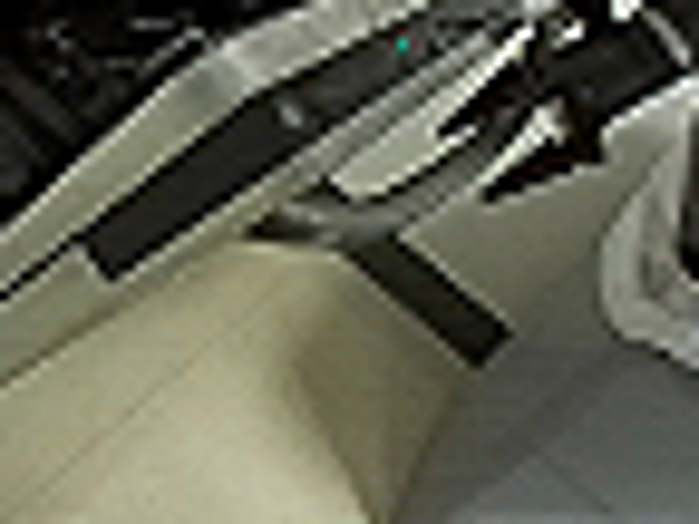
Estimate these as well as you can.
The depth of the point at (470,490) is 119.8 cm.
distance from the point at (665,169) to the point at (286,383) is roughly 64.1 cm
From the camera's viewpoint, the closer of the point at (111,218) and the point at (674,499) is the point at (111,218).
